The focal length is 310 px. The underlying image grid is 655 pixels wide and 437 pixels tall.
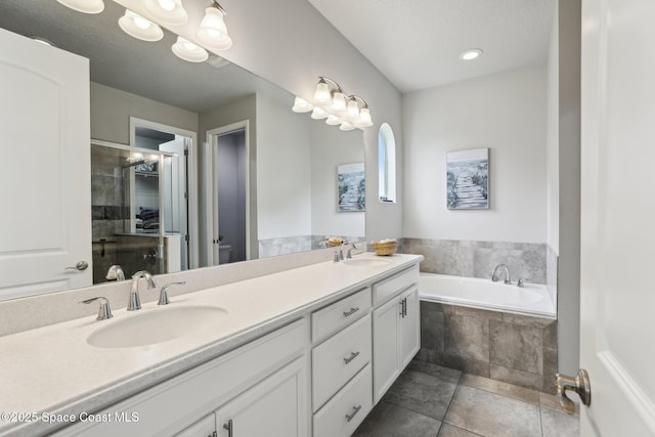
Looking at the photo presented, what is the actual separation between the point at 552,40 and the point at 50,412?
3305mm

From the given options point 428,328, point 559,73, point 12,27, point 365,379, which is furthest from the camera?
point 428,328

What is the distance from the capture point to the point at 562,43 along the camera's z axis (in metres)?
1.95

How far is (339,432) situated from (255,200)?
1223mm

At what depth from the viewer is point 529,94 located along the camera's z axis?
286 centimetres

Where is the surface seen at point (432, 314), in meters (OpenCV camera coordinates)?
(0.87, 0.80, 2.54)

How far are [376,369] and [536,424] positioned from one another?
3.46 feet

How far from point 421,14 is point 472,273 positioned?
7.76 feet

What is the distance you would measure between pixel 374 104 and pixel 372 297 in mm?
1912

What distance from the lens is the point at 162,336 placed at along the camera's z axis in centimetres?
106

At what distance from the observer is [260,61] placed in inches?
66.3

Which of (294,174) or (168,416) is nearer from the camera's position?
(168,416)

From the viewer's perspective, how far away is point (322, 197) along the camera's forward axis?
7.43 ft

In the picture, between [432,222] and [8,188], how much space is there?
10.6 ft

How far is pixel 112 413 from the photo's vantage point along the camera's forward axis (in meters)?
0.62

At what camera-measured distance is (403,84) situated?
10.6 ft

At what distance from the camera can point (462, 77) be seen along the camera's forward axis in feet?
10.2

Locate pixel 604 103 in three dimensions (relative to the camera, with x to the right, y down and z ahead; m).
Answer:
(0.47, -0.20, 0.52)

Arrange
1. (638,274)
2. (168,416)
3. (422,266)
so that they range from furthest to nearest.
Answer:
(422,266) > (168,416) > (638,274)

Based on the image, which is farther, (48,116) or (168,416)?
(48,116)

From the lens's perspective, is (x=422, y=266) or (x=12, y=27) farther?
(x=422, y=266)

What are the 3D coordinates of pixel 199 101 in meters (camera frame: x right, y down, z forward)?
(-0.60, -0.55, 1.43)

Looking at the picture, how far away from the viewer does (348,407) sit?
1459 millimetres
